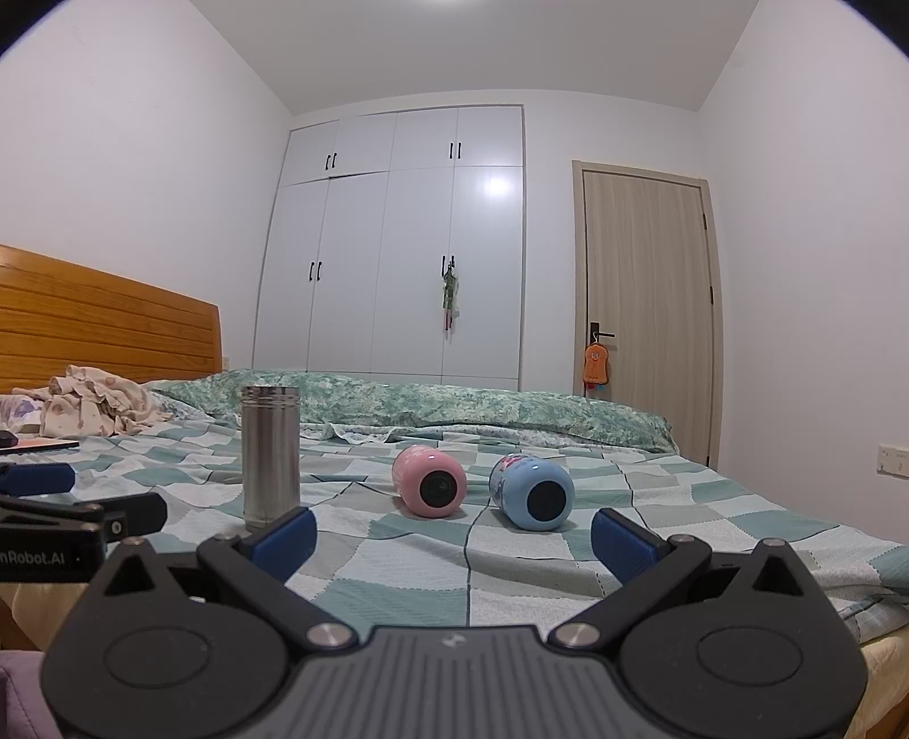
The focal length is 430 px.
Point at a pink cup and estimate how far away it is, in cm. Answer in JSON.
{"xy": [430, 481], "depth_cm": 48.1}
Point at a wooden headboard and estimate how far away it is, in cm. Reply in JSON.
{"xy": [181, 337], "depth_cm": 175.7}
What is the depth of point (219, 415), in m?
1.210
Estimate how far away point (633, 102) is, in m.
2.119
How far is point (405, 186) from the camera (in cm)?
234.9
